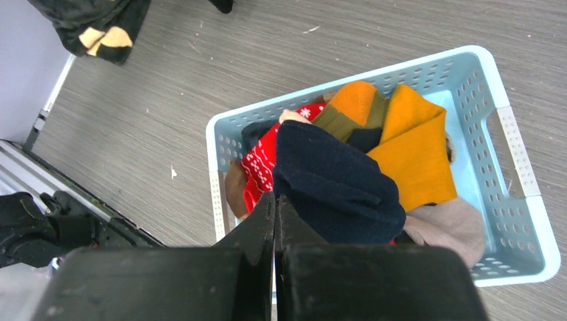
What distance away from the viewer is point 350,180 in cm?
16.1

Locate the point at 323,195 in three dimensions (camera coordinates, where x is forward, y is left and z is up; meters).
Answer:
(0.152, -0.023, -0.017)

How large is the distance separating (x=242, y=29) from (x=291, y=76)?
0.119 m

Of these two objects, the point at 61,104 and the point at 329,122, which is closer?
the point at 329,122

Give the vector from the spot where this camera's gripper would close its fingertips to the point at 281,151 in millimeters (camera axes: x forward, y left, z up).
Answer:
(11, -4, 25)

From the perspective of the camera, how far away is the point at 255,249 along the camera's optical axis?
0.077 metres

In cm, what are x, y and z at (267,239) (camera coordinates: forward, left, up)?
(8.6, 0.4, -2.2)

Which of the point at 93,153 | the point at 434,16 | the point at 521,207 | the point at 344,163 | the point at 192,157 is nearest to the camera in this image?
the point at 344,163

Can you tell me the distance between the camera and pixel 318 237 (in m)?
0.089

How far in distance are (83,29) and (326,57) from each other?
43.5 centimetres

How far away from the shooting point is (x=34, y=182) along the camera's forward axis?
0.531 metres

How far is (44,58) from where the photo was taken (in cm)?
56.8

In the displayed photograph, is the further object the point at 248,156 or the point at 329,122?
the point at 248,156

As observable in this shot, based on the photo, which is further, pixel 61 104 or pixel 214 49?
pixel 61 104

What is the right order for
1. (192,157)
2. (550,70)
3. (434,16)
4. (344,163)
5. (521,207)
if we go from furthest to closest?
(192,157)
(434,16)
(550,70)
(521,207)
(344,163)

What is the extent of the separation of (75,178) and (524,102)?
0.665 meters

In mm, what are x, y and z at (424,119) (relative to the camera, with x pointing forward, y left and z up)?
(289, -146, 45)

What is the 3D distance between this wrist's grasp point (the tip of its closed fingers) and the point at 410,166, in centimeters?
18.7

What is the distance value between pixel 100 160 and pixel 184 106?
182mm

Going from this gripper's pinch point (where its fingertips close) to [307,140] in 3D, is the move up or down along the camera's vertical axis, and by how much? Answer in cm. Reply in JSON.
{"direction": "up", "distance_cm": 3.1}

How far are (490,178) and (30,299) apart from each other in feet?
2.312

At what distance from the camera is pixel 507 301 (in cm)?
29.6

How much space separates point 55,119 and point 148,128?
22.4cm

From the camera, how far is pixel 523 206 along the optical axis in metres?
0.242

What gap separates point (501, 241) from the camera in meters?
0.288

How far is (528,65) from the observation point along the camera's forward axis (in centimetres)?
32.0

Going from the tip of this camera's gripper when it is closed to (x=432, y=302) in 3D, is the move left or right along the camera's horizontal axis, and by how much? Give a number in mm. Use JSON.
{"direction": "right", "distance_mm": 19}
